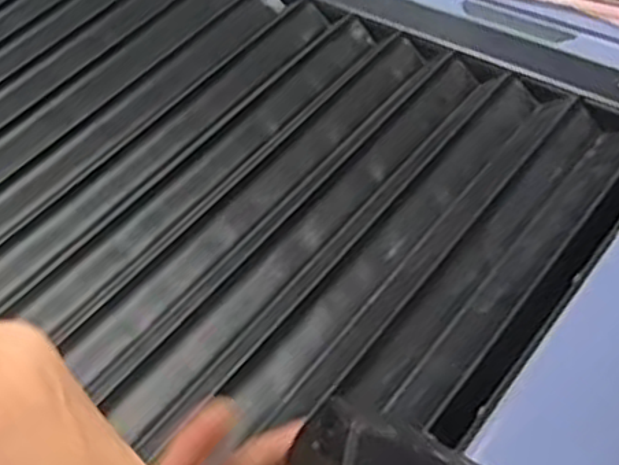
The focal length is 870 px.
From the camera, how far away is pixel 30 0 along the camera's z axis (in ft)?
2.470

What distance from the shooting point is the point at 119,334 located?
52.3cm

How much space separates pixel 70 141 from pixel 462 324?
297mm

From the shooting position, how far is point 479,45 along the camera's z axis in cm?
68.0

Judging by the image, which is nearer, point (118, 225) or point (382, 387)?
point (382, 387)

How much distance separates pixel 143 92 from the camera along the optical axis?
65.7 centimetres

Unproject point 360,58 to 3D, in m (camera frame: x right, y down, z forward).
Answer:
(0.039, -0.135, 0.685)

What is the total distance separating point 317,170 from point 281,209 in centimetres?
4.5

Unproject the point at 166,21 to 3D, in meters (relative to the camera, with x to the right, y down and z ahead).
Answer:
(-0.121, -0.180, 0.724)

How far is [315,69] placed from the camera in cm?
67.9

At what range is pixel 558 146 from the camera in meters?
0.623

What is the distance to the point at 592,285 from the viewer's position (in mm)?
547

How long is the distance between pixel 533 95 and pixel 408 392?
25.7 cm

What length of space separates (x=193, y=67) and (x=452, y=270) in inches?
10.11

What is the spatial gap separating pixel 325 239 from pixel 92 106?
21.8cm

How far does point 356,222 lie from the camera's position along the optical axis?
1.918 ft

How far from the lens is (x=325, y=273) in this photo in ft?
1.824

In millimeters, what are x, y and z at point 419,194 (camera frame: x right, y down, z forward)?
(70, -27, 599)

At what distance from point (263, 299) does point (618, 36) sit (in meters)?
0.337
